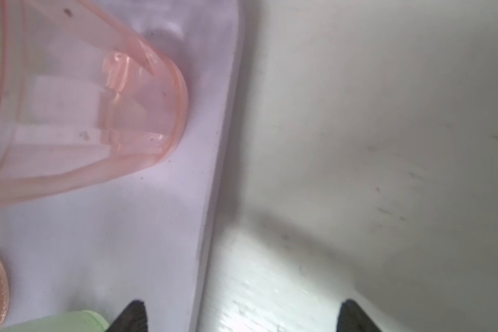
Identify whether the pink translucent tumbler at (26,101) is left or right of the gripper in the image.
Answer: left
